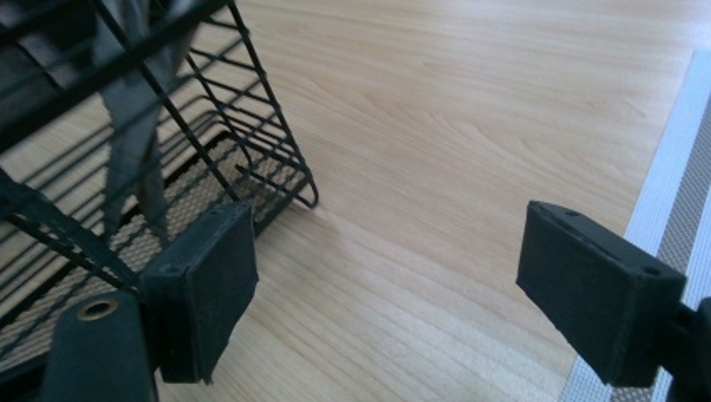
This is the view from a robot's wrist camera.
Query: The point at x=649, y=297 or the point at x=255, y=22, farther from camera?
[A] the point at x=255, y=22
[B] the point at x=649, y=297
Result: A
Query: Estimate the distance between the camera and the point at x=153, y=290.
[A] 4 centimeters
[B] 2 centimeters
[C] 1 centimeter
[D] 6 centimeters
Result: D
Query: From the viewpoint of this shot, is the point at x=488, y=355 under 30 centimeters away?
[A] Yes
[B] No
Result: A
